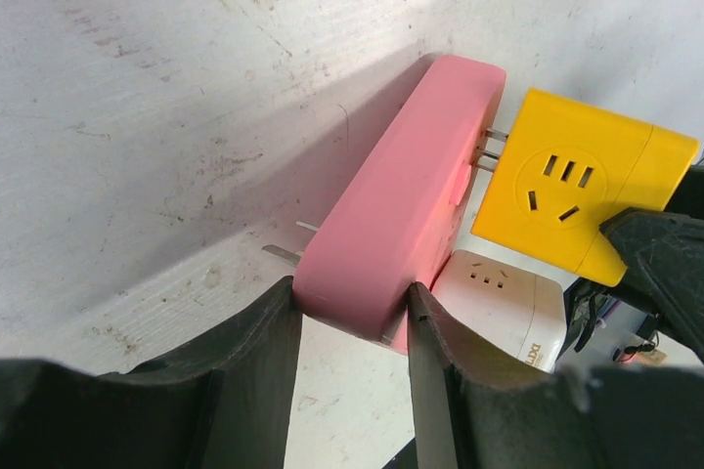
If a laser dot intended for the yellow plug fell on the pink socket block at column 380, row 246, would the dot be off to the right or left of where it should be?

left

From the camera's viewpoint, should the yellow plug be moved right or left to close the sideways gap to the pink socket block at column 380, row 246?

left

